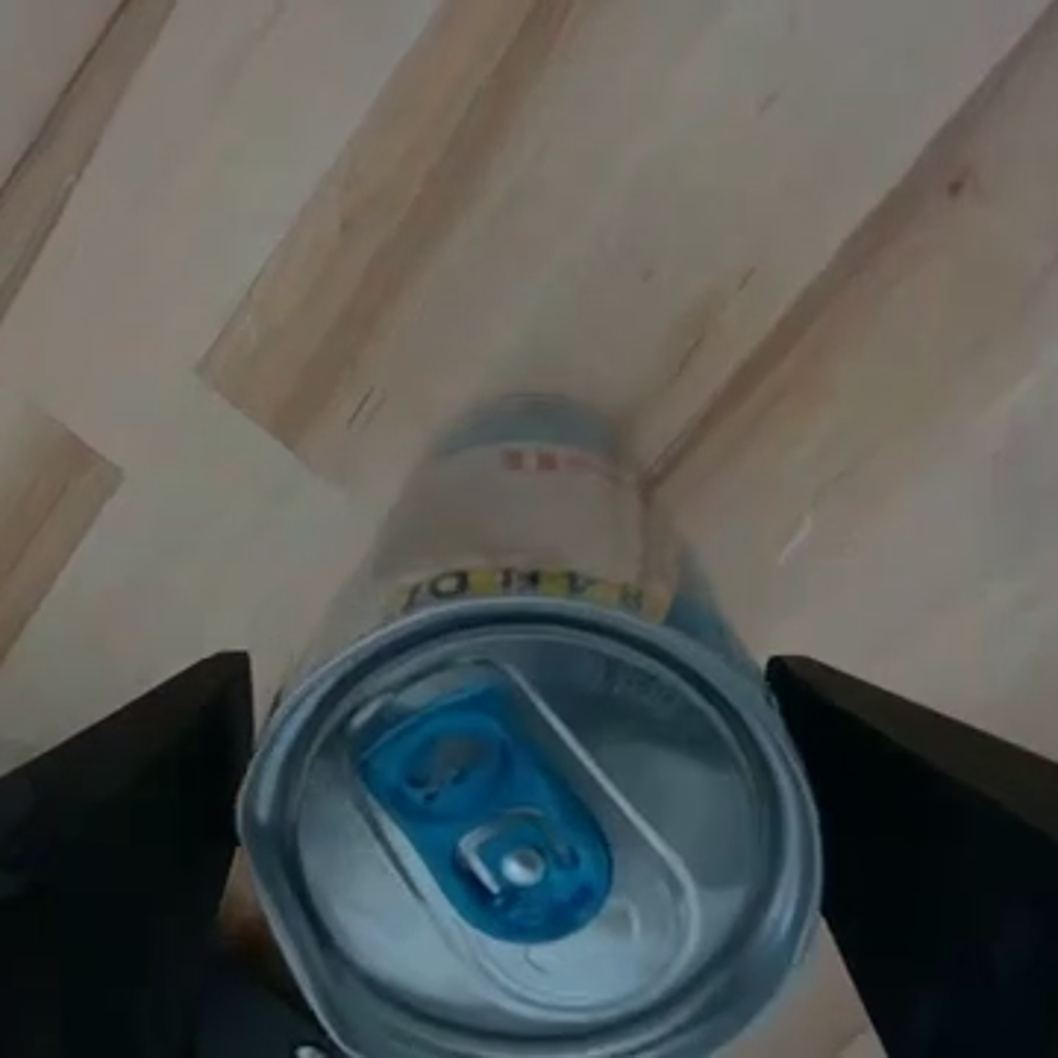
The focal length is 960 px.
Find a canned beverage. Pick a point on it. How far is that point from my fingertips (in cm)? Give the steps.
Where the fingertips would meet: at (529, 705), depth ≈ 11.0 cm
Canned beverage: at (530, 833), depth ≈ 8.8 cm
Ahead = object depth − fingertip depth = 8.8 − 11.0 = -2.2 cm
Right of the fingertips ≈ -0.2 cm
Down from the fingertips ≈ 0.8 cm
Total distance = √(ahead² + right² + down²) = √((-2.2)² + (-0.2)² + 0.8²) = 2.3 cm
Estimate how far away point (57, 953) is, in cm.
5.9
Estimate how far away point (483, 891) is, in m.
0.090
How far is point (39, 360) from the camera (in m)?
0.218
